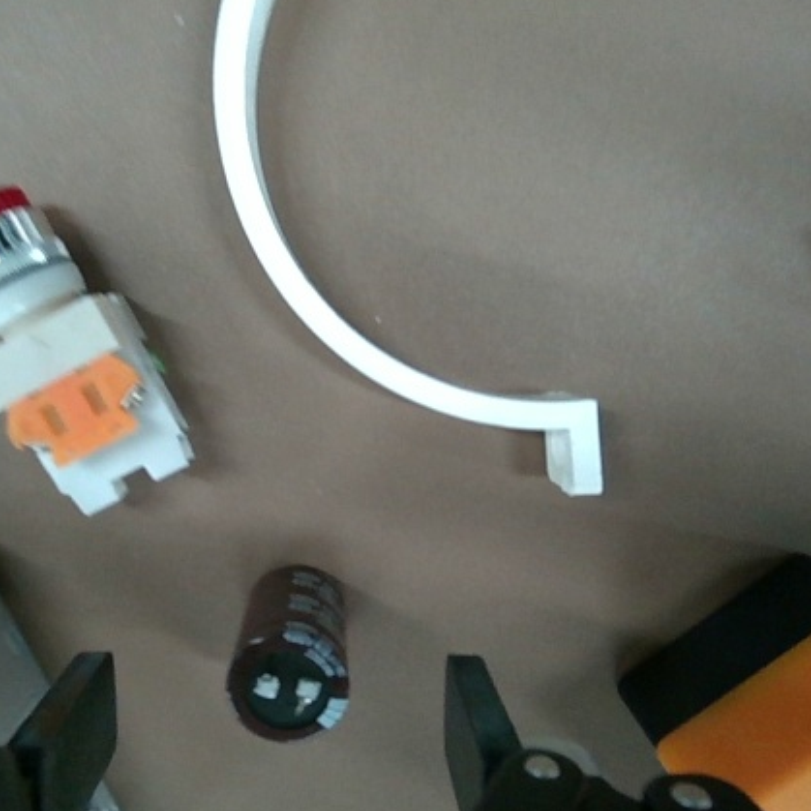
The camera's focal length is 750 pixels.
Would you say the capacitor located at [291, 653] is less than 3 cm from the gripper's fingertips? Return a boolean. true
